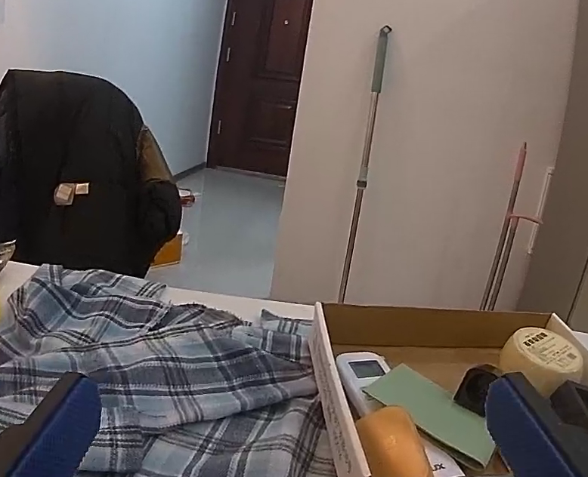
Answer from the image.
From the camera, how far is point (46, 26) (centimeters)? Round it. 179 cm
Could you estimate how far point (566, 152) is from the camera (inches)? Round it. 54 in
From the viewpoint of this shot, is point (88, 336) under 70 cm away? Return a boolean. true
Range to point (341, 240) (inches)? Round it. 66 in
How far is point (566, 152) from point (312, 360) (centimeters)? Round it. 141 cm
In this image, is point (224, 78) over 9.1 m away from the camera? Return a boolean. false
